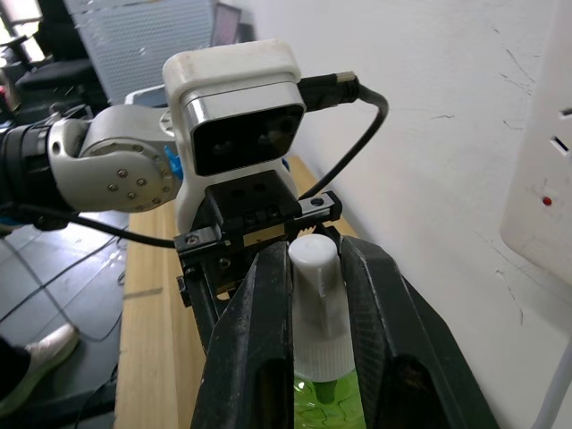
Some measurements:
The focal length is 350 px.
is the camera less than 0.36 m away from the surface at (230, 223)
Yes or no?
yes
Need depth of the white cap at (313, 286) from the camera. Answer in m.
0.095 m
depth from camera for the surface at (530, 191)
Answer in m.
0.162 m
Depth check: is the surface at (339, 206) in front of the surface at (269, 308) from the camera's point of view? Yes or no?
no
